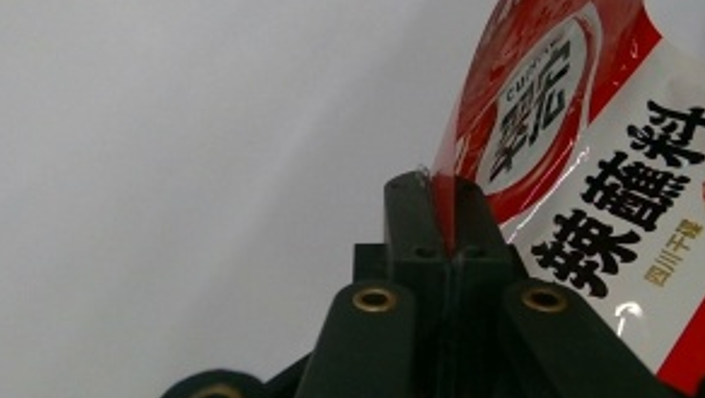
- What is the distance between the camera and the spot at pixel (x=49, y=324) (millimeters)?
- Roughly 177 mm.
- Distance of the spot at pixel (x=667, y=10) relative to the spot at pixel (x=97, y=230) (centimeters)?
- Roughly 25.1 cm.
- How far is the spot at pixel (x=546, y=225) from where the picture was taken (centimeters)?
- Roughly 16.9 cm.
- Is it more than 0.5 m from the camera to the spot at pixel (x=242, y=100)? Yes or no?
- No.
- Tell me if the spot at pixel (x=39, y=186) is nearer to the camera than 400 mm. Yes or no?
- Yes.
